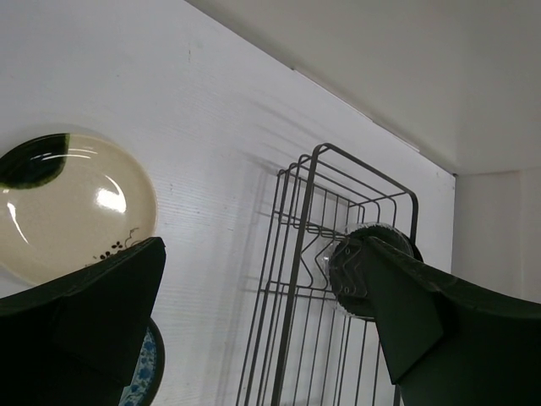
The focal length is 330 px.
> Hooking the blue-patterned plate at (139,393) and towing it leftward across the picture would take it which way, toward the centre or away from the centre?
away from the centre
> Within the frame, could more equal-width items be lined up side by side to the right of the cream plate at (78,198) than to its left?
yes
